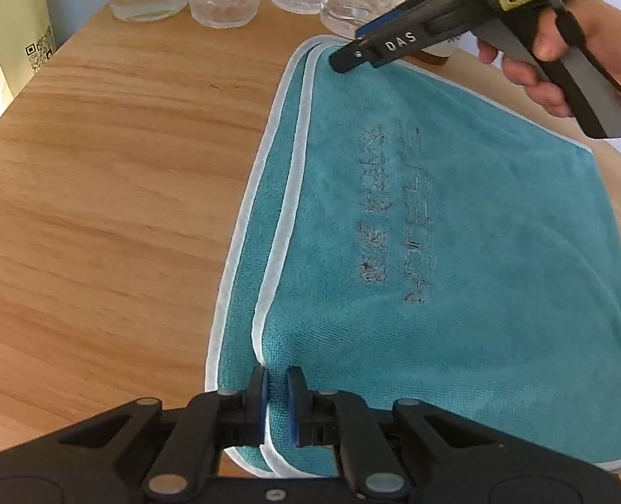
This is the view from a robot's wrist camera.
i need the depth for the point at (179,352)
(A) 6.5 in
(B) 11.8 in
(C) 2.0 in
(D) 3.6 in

A

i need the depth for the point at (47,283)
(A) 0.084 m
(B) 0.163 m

B

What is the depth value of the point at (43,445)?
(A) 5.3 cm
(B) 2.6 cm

A

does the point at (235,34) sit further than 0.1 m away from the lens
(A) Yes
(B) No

A

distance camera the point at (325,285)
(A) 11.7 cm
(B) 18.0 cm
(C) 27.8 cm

B

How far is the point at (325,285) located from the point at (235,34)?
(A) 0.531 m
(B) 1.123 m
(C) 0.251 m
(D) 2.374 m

C

